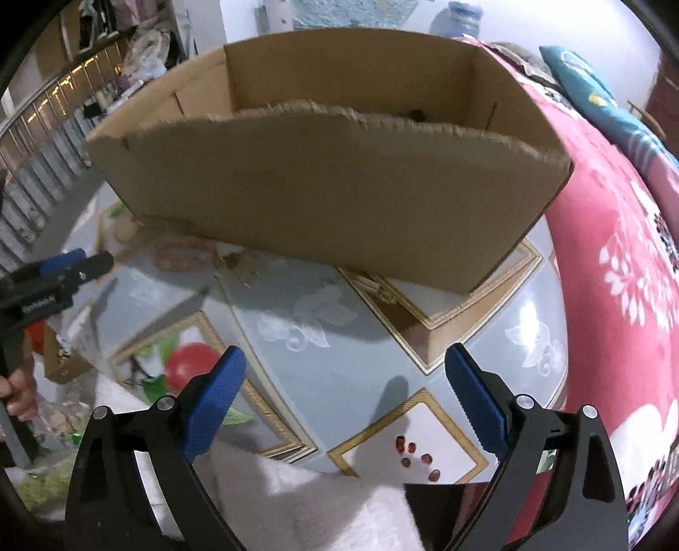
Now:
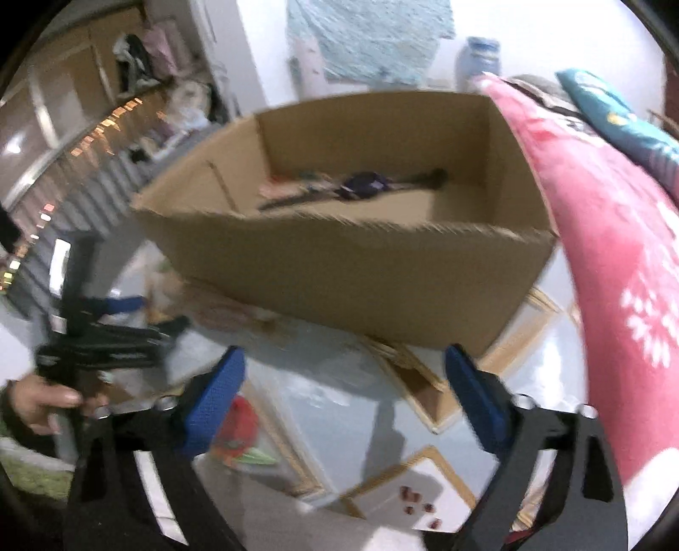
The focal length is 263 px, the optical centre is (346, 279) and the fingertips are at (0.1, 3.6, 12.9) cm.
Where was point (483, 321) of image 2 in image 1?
[484, 256]
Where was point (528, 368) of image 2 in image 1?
[513, 309]
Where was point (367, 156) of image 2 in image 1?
[344, 93]
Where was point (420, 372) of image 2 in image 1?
[406, 308]
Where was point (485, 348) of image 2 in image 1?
[476, 285]
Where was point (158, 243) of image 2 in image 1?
[113, 181]
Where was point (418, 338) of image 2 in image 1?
[404, 272]
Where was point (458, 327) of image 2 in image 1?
[451, 261]
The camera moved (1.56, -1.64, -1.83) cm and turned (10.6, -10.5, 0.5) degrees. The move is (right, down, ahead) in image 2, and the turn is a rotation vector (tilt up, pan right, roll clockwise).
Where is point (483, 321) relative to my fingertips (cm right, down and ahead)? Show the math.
Same point in image 1: (484, 256)
Lens distortion: noticeable, but triangulation still works here
With the camera's turn undone = (484, 256) rotated by (-10.6, 10.5, -0.5) degrees = (553, 304)
Parallax in x = 553 − 483 = 70 px
Pixels from centre = 553 − 346 = 207 px
Depth = (focal length × move right − pixels from centre × move ahead) ÷ parallax = (263 × 1.56 − 207 × (-1.83)) ÷ 70 = (410.28 − (-378.81)) ÷ 70 = 789.09 ÷ 70 = 11.3 cm
Right of the camera ≈ 6.6 cm
Down from the camera ≈ 2.0 cm
Offset = (right, down, depth) − fingertips = (6.6, 2.0, 11.3) − (0.1, 3.6, 12.9) = (6.5, -1.6, -1.6) cm
Between the fingers? no
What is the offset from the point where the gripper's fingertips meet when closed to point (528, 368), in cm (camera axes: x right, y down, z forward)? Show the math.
Same point in image 1: (513, 309)
Lens distortion: too large to triangulate
Depth by eye ≈ 14.4 cm
Right of the camera ≈ 12.7 cm
Down from the camera ≈ 6.3 cm
Offset = (right, down, depth) − fingertips = (12.7, 6.3, 14.4) − (0.1, 3.6, 12.9) = (12.6, 2.7, 1.5) cm
Between the fingers? no
